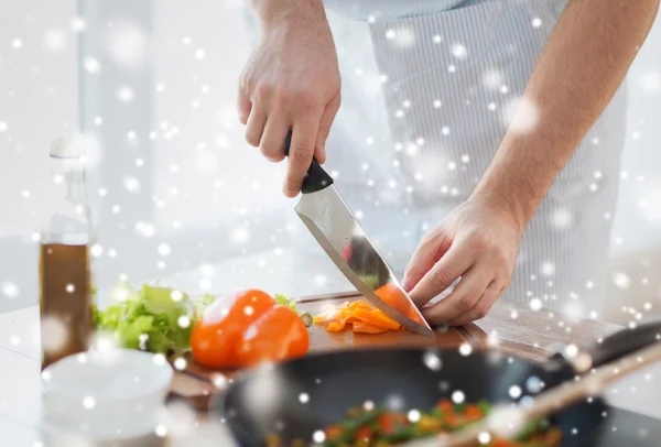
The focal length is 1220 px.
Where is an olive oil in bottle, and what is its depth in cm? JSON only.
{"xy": [66, 260], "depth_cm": 121.4}
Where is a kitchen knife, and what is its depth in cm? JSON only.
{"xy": [353, 249], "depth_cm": 136.2}
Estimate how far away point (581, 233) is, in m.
1.723
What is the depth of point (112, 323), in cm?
127.5
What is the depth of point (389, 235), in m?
1.743
